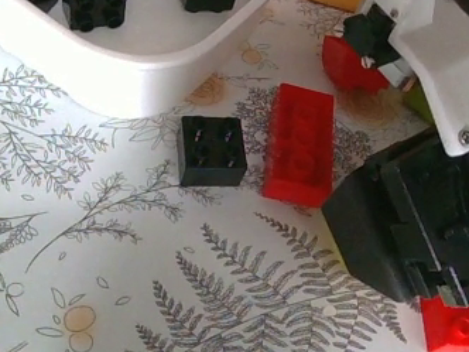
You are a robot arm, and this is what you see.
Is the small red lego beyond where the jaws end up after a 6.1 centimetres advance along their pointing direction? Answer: yes
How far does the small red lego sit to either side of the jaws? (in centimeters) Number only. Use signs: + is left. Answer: -9.4
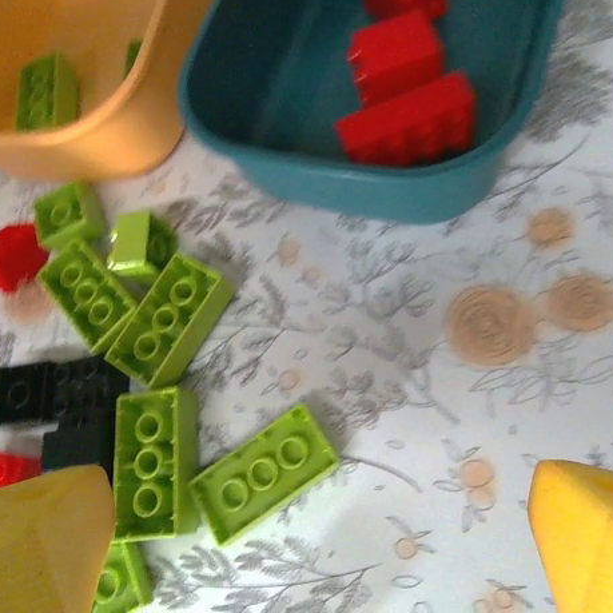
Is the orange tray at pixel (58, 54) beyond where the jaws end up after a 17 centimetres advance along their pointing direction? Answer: yes
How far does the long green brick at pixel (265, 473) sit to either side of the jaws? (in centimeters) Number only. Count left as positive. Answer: 2.3
